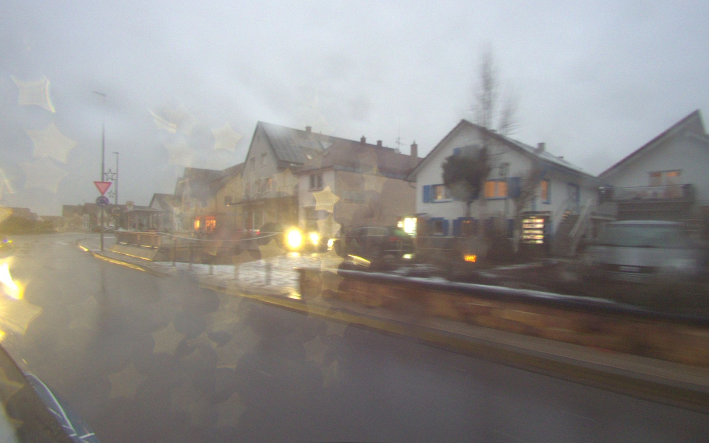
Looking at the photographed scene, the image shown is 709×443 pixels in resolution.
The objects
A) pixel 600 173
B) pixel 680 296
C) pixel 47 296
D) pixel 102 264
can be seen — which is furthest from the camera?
pixel 600 173

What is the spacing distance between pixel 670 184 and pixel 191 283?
107 feet

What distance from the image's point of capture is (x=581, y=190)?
25578 mm

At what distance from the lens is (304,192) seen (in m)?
34.3

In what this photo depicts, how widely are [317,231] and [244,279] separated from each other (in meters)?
22.7

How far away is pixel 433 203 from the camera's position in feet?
81.1

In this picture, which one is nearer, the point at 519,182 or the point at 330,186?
the point at 519,182

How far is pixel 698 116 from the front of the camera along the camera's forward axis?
24.8 meters

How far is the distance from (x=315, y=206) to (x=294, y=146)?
11.3m

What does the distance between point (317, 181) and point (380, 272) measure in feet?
88.4

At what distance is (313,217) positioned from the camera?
34063 millimetres

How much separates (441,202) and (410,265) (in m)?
17.8

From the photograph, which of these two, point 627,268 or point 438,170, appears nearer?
point 627,268

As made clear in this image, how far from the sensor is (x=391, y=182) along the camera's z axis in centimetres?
3482

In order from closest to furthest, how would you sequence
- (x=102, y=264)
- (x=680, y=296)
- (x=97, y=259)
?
(x=680, y=296), (x=102, y=264), (x=97, y=259)

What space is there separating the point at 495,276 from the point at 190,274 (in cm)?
905

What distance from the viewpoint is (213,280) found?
9.81 m

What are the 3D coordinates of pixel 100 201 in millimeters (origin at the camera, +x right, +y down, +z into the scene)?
(-13385, -1016, 19864)

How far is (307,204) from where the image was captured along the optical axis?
3393cm

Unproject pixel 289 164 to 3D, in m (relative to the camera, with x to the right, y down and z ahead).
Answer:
(-6.13, -5.53, 37.79)

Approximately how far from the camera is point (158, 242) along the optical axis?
46.5 feet

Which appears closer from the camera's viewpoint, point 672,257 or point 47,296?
point 672,257

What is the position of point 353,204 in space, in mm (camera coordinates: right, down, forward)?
(351, -1336, 31863)
